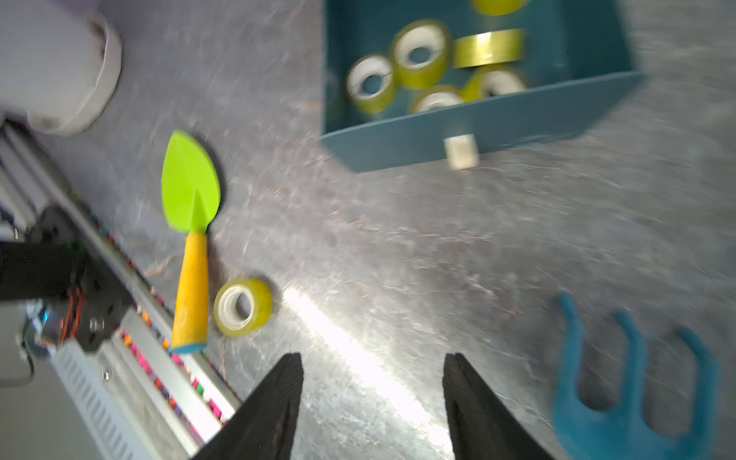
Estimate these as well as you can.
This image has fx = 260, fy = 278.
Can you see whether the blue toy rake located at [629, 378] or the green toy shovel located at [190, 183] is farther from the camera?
the green toy shovel
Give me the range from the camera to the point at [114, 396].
around 26.2 centimeters
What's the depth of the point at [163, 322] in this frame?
around 26.6 centimeters
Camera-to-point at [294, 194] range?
around 24.6 centimeters
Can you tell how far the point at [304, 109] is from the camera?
around 25.8 centimeters
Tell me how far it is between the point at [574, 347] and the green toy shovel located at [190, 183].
around 35.2 centimeters
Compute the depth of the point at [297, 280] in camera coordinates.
around 23.1 centimeters
